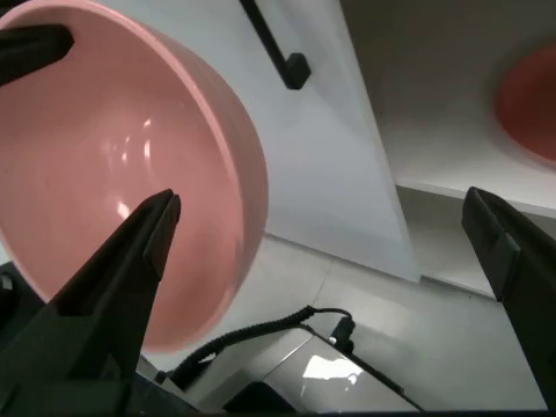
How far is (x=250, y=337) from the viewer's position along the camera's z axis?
0.614m

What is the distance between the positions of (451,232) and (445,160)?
0.873ft

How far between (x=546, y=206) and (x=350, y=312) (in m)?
0.478

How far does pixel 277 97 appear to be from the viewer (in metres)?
0.303

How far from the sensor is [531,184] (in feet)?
1.051

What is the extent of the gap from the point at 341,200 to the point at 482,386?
42.2cm

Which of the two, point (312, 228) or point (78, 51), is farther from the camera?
point (312, 228)

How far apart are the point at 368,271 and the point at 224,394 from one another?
13.78 inches

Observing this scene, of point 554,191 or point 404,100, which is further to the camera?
point 404,100

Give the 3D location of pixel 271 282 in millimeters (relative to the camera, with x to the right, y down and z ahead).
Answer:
(-11, 165, 840)

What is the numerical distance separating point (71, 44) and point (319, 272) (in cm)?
69.1

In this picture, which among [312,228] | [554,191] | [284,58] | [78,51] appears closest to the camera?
[78,51]

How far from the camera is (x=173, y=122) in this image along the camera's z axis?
18.2 centimetres

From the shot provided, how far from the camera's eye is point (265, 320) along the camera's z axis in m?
0.810

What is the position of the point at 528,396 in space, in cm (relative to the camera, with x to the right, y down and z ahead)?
(38.3, 28.7, 55.0)

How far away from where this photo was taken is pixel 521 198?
0.320 m

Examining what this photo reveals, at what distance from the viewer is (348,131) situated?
291 mm

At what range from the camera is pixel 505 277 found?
0.096 m

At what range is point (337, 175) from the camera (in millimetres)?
367

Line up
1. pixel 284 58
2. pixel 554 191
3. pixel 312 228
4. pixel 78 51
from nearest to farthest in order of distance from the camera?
pixel 78 51 < pixel 284 58 < pixel 554 191 < pixel 312 228

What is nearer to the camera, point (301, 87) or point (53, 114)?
point (53, 114)

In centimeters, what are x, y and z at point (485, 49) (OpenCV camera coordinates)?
(22.7, -17.3, 39.8)

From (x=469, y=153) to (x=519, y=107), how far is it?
2.33 inches
